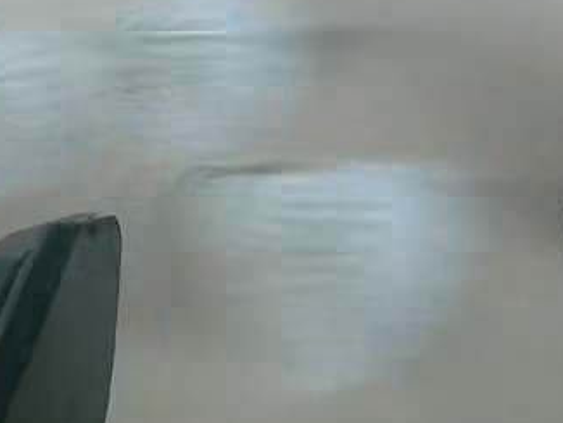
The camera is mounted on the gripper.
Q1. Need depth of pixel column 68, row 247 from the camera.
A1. 77 millimetres

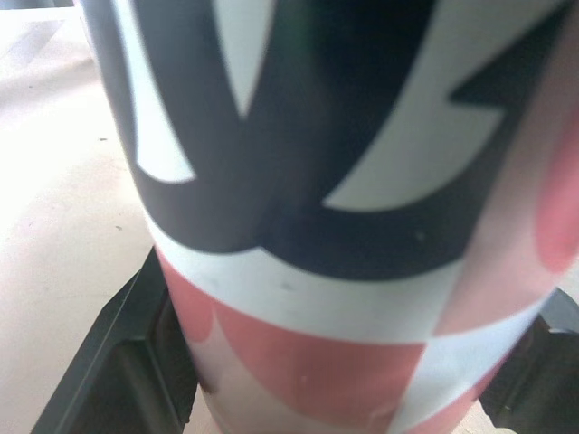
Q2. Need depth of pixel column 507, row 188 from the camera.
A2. 42 millimetres

